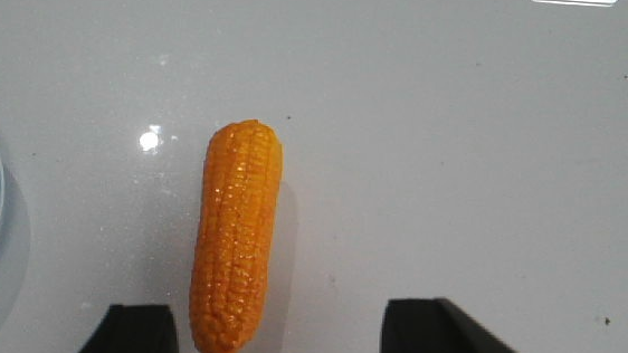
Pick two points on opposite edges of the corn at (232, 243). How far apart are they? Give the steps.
True size ≈ 3.8 cm
Endpoints: (197, 239), (269, 248)
Size in pixels = √((269 - 197)² + (248 - 239)²) = 73 px
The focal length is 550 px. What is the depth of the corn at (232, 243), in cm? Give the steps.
Depth = focal length · true size / size in pixels = 550 · 3.8 / 73 = 28.6 cm
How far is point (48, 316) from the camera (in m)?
0.305
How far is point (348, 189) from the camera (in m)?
0.339
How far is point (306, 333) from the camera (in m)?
0.302
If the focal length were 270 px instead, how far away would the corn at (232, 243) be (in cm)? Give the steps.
Depth = focal length · true size / size in pixels = 270 · 3.8 / 73 = 14.1 cm
